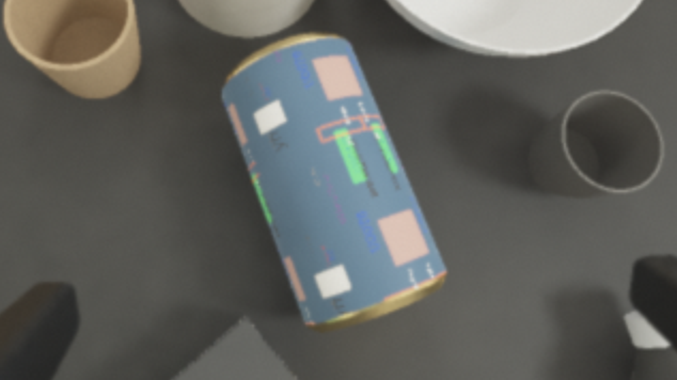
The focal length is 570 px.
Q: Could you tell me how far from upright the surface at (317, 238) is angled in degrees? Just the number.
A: 54
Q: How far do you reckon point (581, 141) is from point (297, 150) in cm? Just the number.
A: 17.2
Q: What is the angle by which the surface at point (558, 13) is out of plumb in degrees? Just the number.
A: 38
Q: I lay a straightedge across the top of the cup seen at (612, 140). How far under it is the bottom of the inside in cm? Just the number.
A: 4.0
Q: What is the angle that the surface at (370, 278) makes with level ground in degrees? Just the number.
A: 11
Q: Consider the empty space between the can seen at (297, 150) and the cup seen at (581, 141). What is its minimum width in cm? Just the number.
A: 7.3
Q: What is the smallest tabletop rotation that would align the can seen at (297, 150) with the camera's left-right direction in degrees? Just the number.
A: 68
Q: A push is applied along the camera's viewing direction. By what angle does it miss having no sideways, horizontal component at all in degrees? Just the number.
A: 15
